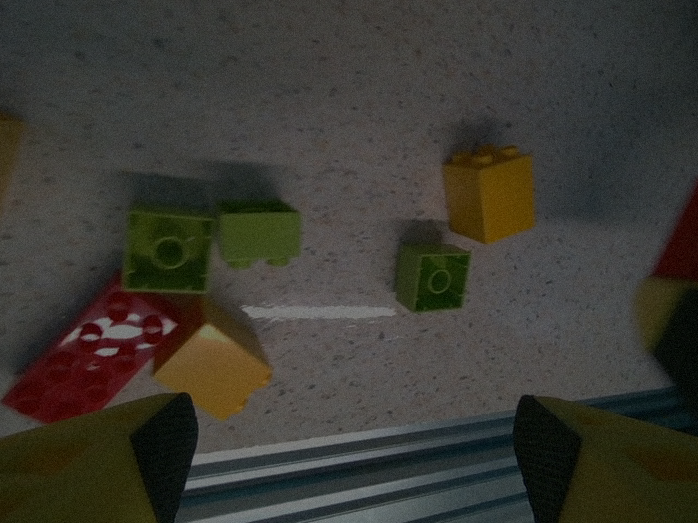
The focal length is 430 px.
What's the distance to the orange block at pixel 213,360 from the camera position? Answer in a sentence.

In camera coordinates, the orange block at pixel 213,360 has a depth of 17.3 centimeters.

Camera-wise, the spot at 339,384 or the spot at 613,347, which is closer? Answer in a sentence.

For the spot at 339,384 versus the spot at 613,347, closer to the camera is the spot at 339,384.

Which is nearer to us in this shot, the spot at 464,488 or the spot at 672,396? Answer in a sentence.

Of the spot at 672,396 and the spot at 464,488, the one nearer the lens is the spot at 464,488.

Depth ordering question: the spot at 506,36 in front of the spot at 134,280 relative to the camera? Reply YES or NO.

NO

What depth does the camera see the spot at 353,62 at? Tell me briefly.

The spot at 353,62 sits 19.2 centimeters from the camera.

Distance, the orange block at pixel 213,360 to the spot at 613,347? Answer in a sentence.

The distance of the orange block at pixel 213,360 from the spot at 613,347 is about 30.7 centimeters.

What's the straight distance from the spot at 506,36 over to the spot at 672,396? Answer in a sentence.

Taking depth into account, the spot at 506,36 and the spot at 672,396 are 36.6 centimeters apart.

